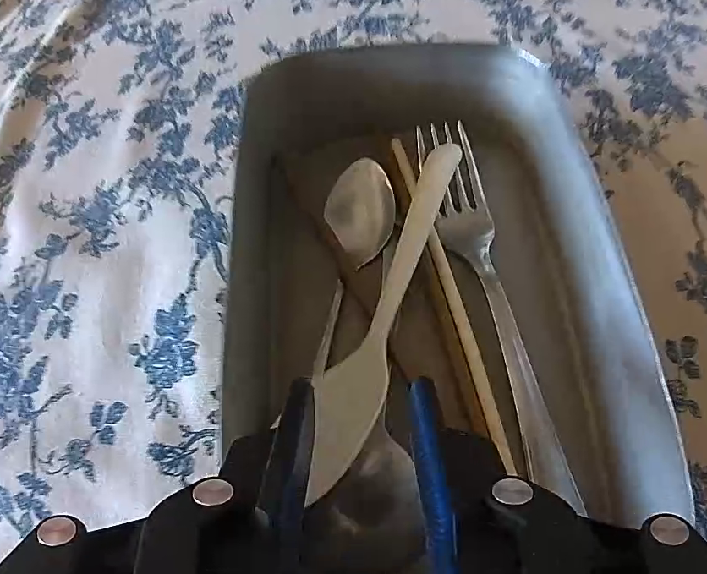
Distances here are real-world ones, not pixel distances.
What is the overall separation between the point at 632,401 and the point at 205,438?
0.146 metres

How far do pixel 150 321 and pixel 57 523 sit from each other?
142 millimetres

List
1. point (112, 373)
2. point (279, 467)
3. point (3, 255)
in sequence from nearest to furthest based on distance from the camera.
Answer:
point (279, 467) < point (112, 373) < point (3, 255)

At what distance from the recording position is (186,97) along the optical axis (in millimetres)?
272

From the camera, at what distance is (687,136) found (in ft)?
0.782

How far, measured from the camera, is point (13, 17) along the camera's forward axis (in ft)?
1.187

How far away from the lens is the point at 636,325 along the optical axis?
0.138 m

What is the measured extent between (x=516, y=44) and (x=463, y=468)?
0.900 feet

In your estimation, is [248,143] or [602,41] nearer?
[248,143]

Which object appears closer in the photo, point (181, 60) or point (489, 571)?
point (489, 571)

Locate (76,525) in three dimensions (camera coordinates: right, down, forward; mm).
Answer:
(-45, 39, 70)

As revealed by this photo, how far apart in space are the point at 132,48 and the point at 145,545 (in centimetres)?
33.2

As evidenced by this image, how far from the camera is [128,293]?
0.212m

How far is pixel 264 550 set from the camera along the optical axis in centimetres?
7.2

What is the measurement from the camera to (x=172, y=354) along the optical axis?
197 millimetres

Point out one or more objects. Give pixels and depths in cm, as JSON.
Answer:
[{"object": "metal spoon", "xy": [361, 214], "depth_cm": 20.8}, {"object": "white plastic knife", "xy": [399, 281], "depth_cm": 18.4}, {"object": "thin wooden chopstick", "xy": [454, 298], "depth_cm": 19.2}, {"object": "grey metal tray", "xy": [602, 231], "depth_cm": 15.6}, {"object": "metal fork", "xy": [471, 214], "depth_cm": 21.4}]

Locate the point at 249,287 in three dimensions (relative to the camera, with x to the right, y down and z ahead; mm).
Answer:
(-34, 0, 170)

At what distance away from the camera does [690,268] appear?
7.86 inches
